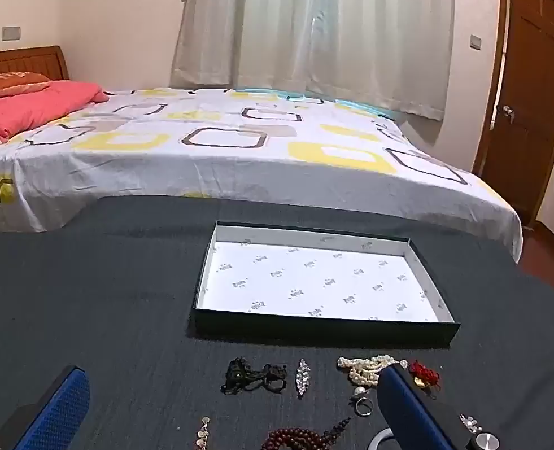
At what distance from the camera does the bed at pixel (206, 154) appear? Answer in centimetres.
Maybe 76.4 cm.

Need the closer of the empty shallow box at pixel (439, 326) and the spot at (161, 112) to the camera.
That would be the empty shallow box at pixel (439, 326).

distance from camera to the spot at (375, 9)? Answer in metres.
Estimated at 1.712 m.

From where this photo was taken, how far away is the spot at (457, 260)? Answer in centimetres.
I'd estimate 61.4 cm.

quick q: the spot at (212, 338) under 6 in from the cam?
No.

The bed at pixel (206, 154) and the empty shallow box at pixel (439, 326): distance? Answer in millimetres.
I get 592 mm.

